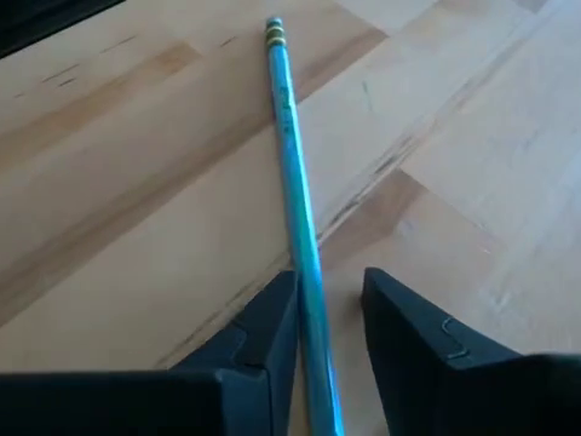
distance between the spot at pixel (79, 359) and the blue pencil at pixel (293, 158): 85 mm
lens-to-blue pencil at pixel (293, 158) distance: 132 mm
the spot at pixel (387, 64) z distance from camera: 165 mm
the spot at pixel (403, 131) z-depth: 147 mm
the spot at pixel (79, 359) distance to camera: 100 mm
